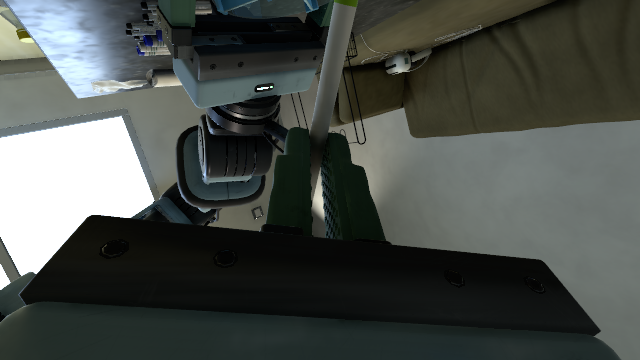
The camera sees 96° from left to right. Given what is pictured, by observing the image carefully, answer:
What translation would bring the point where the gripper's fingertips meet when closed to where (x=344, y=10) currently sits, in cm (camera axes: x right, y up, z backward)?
(1.2, 4.7, 4.3)

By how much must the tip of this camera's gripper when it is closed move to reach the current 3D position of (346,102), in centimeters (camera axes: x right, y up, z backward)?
(14.2, 39.1, -136.9)

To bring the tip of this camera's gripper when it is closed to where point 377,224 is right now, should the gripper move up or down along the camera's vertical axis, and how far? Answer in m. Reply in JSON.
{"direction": "down", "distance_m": 0.032}

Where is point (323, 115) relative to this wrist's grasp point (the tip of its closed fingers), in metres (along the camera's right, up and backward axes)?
(0.004, 0.012, 0.019)

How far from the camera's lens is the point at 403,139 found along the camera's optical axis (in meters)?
2.211

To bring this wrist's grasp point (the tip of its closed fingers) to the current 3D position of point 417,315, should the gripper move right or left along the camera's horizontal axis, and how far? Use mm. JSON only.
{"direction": "right", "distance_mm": 22}

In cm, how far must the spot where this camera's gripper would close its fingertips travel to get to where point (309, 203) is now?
6.0

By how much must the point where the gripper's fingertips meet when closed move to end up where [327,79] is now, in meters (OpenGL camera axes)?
(0.006, 0.026, 0.028)

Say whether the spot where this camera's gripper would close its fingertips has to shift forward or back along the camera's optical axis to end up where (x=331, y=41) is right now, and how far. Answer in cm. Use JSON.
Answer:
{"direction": "back", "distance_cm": 3.6}

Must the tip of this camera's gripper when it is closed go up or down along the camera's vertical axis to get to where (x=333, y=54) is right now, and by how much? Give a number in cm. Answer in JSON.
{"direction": "up", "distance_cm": 3.4}

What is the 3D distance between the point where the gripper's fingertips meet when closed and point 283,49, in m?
0.112

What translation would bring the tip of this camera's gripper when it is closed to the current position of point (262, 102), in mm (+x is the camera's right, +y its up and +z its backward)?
(-47, 49, -95)

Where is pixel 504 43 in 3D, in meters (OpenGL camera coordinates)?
(0.812, 0.601, -1.271)

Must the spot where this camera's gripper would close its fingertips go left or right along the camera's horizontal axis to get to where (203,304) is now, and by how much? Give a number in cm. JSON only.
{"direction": "left", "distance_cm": 1.7}

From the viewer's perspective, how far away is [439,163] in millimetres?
2024

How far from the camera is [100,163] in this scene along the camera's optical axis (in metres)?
1.715

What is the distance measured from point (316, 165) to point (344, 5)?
0.071m

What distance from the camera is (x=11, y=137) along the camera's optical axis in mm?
1505
